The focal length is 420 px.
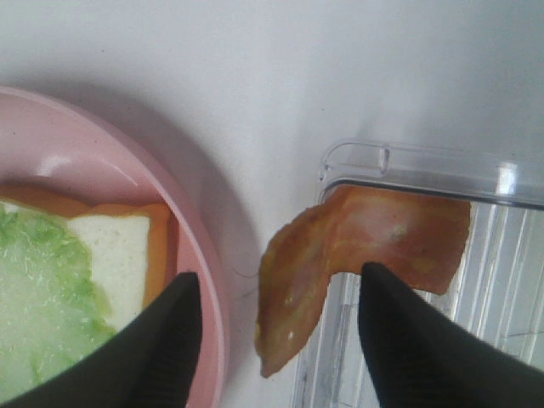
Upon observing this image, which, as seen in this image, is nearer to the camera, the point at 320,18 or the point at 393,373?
the point at 393,373

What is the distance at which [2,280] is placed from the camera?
0.193m

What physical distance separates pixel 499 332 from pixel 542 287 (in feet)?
0.088

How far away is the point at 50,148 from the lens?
20.6 cm

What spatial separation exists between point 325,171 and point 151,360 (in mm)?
126

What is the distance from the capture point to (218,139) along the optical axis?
0.196 m

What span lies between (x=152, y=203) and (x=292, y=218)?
65 mm

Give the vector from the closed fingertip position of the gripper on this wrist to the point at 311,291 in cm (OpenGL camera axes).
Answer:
(1.2, -0.1, -1.2)

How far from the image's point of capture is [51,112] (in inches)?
7.73

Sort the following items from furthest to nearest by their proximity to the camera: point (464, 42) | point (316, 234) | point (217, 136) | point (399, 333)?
1. point (217, 136)
2. point (464, 42)
3. point (316, 234)
4. point (399, 333)

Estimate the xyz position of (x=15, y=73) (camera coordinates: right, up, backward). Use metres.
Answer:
(-0.124, 0.056, -0.208)

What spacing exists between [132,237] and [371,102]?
117 mm

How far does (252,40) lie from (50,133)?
4.14 inches

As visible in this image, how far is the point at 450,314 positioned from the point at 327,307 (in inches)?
2.13

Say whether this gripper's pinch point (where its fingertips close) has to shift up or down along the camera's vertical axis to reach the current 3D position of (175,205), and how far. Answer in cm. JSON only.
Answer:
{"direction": "up", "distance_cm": 2.5}

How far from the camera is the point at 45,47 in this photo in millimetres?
203

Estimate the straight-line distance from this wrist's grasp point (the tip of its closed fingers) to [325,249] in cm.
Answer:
3.1

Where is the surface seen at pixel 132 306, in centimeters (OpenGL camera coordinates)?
(-6.1, -5.2, -18.7)

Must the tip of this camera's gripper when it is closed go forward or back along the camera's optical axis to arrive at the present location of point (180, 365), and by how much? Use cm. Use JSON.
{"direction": "back", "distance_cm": 2.2}

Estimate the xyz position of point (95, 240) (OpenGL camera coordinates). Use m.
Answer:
(-0.076, -0.023, -0.184)

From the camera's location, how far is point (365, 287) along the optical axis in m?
0.112

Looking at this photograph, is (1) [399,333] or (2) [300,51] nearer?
(1) [399,333]

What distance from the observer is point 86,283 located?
0.187 m

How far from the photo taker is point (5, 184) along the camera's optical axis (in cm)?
21.0

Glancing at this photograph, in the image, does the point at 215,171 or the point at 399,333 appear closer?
the point at 399,333

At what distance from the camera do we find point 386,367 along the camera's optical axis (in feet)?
0.323

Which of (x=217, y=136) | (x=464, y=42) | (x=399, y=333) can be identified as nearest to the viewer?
(x=399, y=333)
